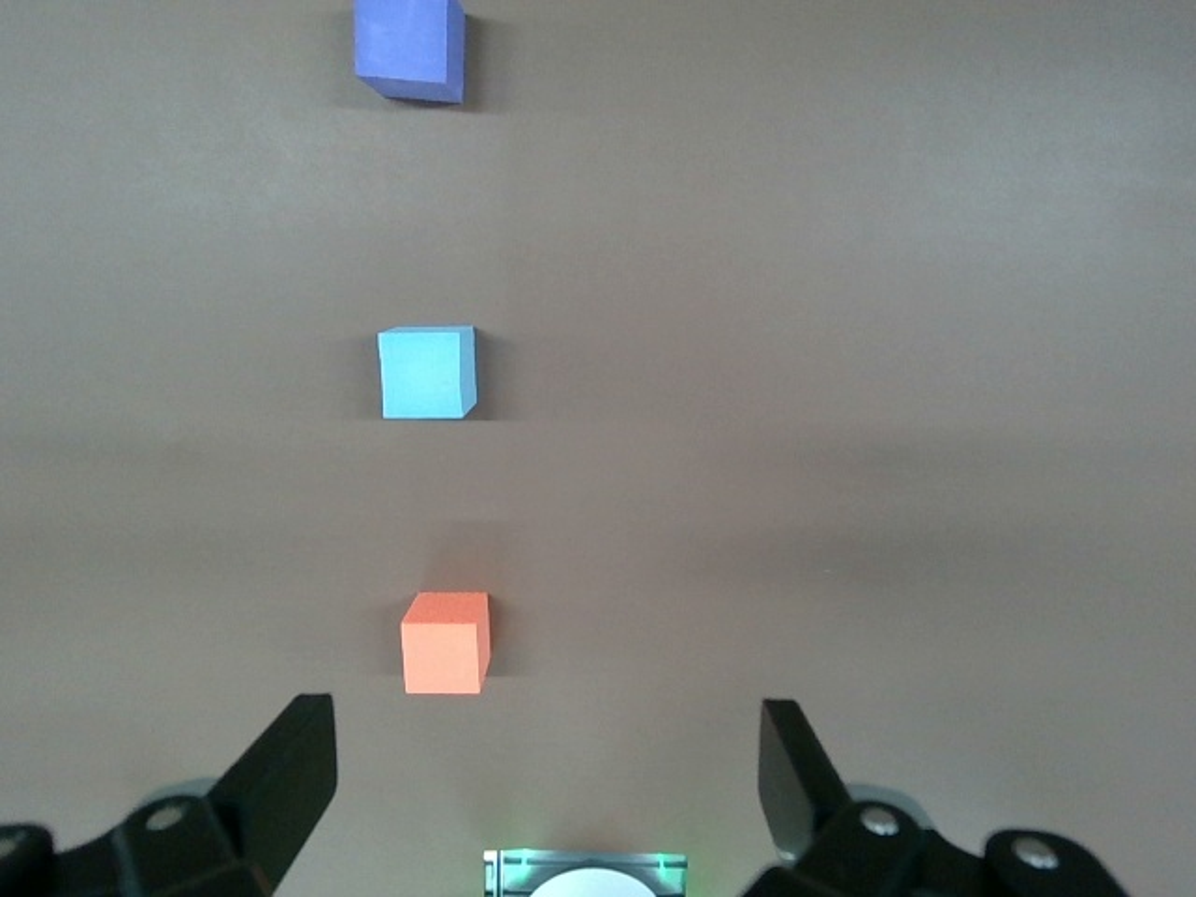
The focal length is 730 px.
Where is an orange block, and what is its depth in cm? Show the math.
Position in the image: (443, 641)
Endpoints: (445, 591), (445, 694)
Apparent size = 694 - 591 = 103 px
True size: about 8.5 cm
Distance from the camera = focal length * true size / apparent size = 730 * 8.5 / 103 = 60.2 cm
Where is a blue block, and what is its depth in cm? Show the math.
Position in the image: (428, 370)
Endpoints: (426, 328), (429, 420)
Apparent size = sqrt((429 - 426)^2 + (420 - 328)^2) = 92 px
True size: about 6.6 cm
Distance from the camera = focal length * true size / apparent size = 730 * 6.6 / 92 = 52.4 cm
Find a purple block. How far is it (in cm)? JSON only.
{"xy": [410, 47], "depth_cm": 46.6}
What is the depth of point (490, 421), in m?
0.59
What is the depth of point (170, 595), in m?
0.62
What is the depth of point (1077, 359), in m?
0.58
